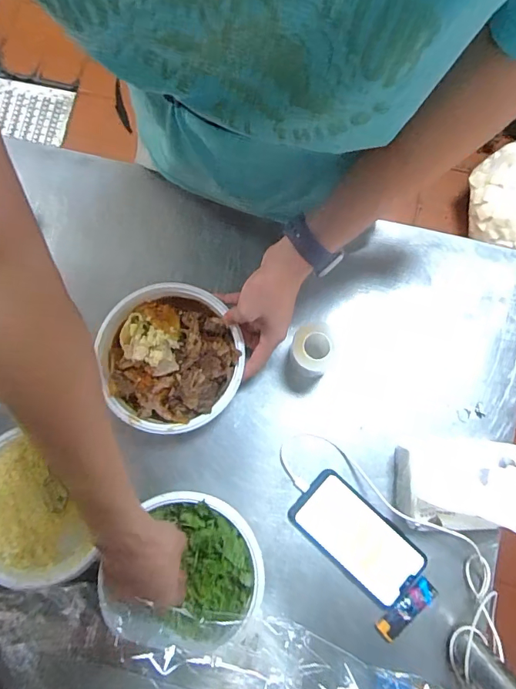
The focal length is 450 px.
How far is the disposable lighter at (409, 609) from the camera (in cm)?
52.1
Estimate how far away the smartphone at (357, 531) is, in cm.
53.5
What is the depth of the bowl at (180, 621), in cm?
50.0
